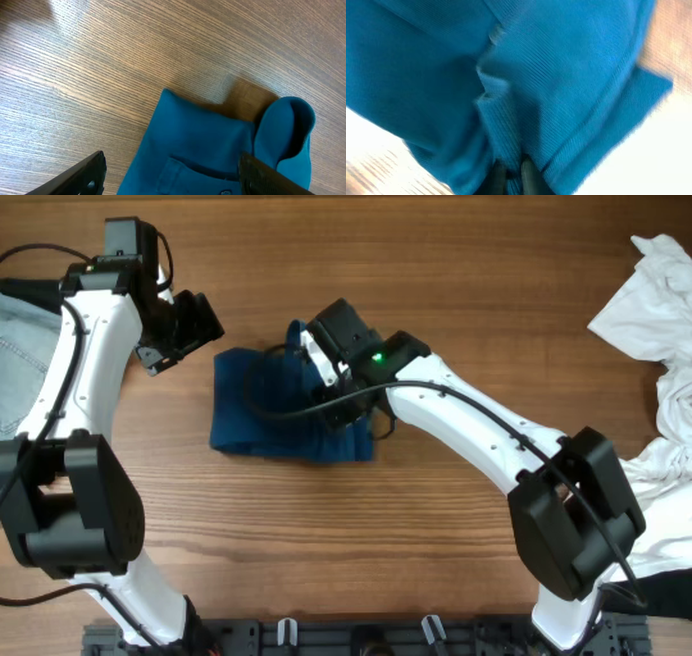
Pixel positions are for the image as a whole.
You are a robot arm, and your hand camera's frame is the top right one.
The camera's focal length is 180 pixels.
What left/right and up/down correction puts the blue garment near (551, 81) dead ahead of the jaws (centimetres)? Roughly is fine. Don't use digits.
right: three centimetres, up: two centimetres

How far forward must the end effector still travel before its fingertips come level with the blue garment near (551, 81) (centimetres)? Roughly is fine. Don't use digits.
seven centimetres

